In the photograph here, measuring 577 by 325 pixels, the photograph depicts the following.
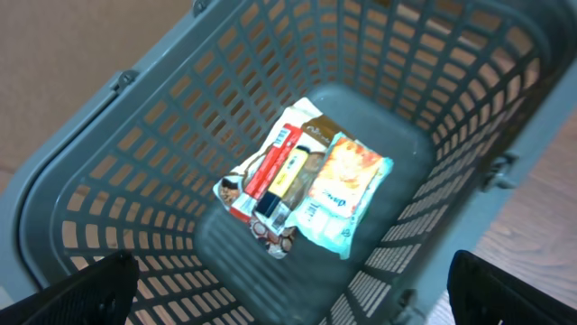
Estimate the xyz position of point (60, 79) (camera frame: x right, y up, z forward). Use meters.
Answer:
(-0.244, 0.089, 0.309)

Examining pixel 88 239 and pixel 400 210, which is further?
pixel 400 210

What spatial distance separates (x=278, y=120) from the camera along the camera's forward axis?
46.6cm

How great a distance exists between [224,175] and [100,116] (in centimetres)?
21.1

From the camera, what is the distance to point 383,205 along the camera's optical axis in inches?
16.65

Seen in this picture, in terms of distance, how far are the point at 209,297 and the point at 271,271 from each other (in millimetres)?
99

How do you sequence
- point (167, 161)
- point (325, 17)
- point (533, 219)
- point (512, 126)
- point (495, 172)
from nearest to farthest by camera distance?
1. point (495, 172)
2. point (512, 126)
3. point (167, 161)
4. point (325, 17)
5. point (533, 219)

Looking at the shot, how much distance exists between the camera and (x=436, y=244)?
0.17 m

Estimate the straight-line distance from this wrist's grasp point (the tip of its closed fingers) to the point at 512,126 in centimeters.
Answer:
19.8

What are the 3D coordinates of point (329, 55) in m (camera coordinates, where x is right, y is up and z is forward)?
(0.060, 0.161, 0.438)

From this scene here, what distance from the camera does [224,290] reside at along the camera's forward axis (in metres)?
0.40

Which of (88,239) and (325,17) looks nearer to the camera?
(88,239)

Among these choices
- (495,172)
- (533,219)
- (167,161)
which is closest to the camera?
(495,172)

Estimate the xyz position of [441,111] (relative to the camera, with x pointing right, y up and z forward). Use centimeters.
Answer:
(19.8, 6.8, 38.0)

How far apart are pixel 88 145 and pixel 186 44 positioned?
12.7 centimetres

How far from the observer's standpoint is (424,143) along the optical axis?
1.432 ft

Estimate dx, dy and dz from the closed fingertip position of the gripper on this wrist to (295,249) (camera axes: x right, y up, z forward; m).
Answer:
(0.009, -0.092, 0.333)

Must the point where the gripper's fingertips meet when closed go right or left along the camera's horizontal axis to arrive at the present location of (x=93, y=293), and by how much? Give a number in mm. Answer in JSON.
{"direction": "left", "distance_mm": 49}

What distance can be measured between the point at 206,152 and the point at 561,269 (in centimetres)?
49.3

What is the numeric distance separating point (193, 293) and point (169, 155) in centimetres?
16.3

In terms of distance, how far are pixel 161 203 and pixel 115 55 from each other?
0.605 ft

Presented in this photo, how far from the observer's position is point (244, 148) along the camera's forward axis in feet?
1.46

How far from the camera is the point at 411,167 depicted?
0.43m

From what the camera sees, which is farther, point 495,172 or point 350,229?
point 350,229

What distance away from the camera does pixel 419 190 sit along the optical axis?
0.40 m

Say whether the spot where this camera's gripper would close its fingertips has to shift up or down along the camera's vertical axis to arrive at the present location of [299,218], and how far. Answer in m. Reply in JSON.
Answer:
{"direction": "down", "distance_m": 0.030}

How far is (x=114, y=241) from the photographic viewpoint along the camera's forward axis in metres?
0.31
